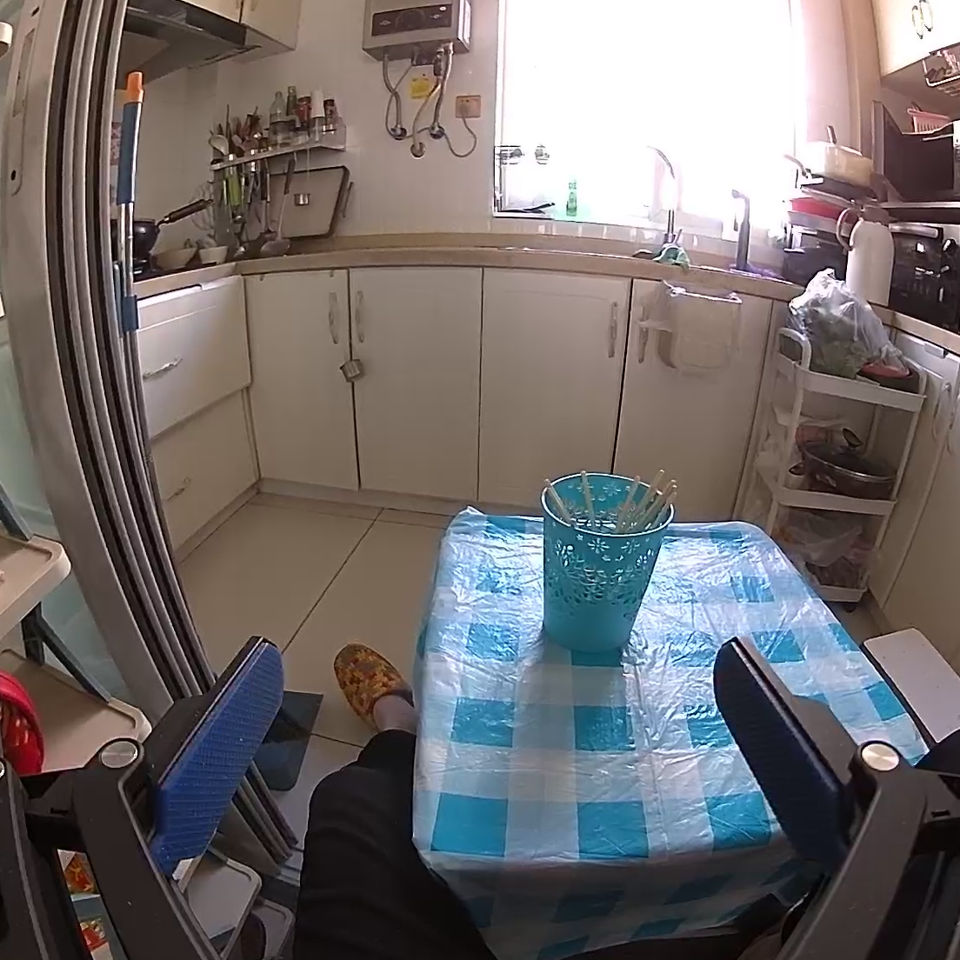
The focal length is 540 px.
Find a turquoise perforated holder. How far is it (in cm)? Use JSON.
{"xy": [600, 565], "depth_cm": 48.8}
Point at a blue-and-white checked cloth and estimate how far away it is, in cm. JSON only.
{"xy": [586, 761], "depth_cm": 42.3}
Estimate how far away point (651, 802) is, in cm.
37.7
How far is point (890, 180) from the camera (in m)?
1.04
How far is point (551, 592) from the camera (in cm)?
54.3
